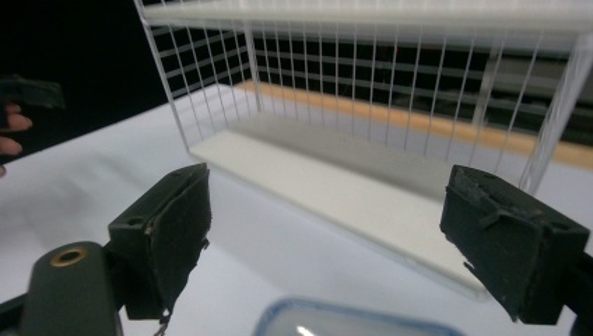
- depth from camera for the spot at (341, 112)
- 0.530 m.
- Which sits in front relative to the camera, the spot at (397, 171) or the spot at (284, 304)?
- The spot at (284, 304).
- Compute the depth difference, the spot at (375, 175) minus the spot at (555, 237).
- 0.299 m.
